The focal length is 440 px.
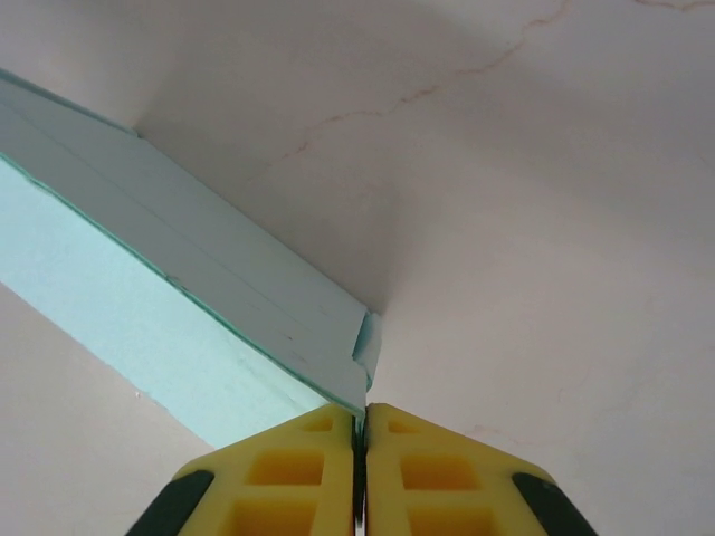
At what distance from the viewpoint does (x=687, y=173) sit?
197 millimetres

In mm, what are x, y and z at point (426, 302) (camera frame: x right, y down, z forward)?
(34, 17, 214)

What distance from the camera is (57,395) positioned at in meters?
0.237

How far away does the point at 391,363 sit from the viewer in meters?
0.219

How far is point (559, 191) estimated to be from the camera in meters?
0.203

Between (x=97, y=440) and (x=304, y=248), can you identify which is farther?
(x=97, y=440)

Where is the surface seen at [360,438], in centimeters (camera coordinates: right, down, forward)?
(0.1, 3.1, 8.0)

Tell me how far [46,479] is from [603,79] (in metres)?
0.352

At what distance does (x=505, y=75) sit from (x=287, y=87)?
0.101 metres

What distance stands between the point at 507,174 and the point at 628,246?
6.5cm

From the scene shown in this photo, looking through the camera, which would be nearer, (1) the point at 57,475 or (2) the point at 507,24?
(2) the point at 507,24

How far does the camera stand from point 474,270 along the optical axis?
0.210m

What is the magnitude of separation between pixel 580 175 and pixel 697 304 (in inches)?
3.21

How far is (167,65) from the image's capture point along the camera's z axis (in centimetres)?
21.3

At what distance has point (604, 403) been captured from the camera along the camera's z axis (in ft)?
0.692

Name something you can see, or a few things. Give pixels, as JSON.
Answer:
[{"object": "paper box", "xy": [168, 302]}]

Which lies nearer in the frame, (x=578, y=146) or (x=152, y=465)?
(x=578, y=146)

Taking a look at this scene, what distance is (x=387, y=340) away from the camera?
21.8 centimetres
